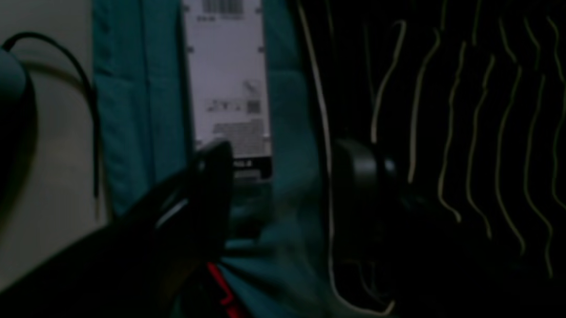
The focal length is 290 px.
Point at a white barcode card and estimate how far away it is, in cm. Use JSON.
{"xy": [222, 14], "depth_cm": 16.7}
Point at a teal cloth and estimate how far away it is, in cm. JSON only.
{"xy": [274, 265], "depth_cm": 19.7}
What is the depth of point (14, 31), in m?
0.159
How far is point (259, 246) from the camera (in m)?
0.193
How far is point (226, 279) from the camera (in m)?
0.188
